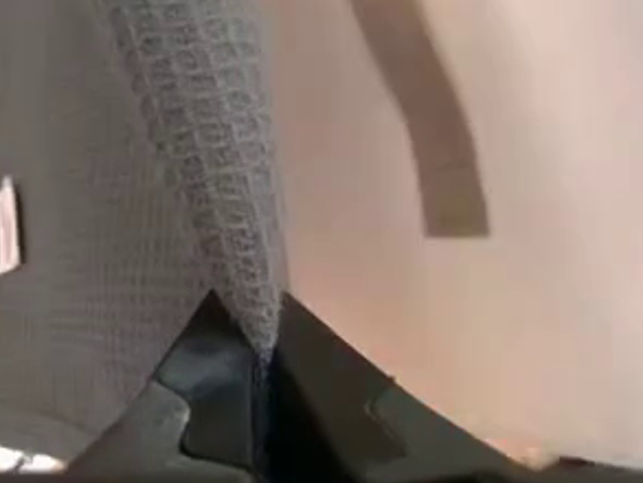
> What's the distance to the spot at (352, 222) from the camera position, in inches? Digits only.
11.0
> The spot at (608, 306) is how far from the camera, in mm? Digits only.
221
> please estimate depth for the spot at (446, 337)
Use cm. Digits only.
26.3
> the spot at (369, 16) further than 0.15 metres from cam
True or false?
true
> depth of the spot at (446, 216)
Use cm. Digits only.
25.3
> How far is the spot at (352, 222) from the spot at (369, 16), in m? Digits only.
0.077
